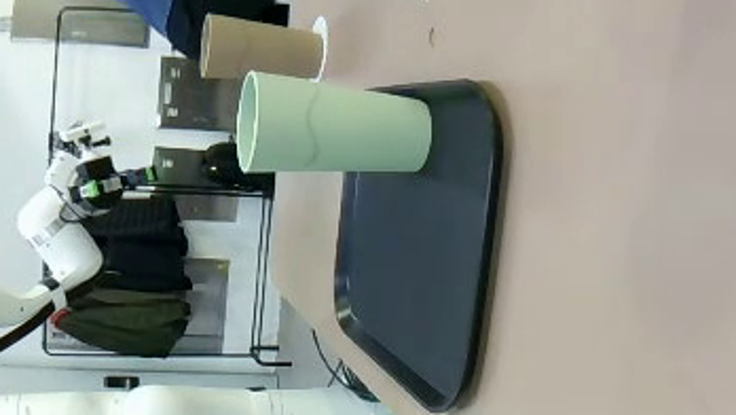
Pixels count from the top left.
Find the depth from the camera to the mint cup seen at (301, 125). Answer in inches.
23.8 inches
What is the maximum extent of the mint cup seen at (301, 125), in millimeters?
167 millimeters
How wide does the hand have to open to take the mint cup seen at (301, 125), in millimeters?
72 millimeters
